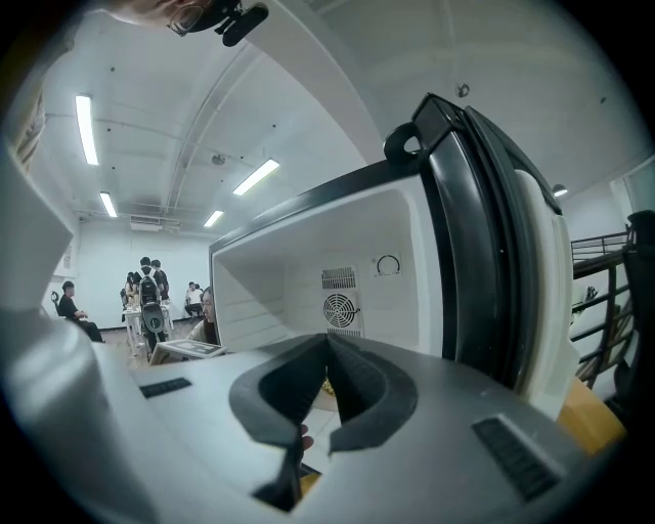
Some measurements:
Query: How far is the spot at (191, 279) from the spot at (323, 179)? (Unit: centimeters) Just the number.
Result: 473.3
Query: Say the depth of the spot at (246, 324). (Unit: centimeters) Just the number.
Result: 31.5
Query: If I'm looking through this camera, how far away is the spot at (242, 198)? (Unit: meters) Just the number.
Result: 3.789
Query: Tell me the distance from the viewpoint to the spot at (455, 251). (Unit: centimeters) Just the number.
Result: 6.4
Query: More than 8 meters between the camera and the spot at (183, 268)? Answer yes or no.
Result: No
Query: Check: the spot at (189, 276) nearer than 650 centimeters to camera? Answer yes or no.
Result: Yes
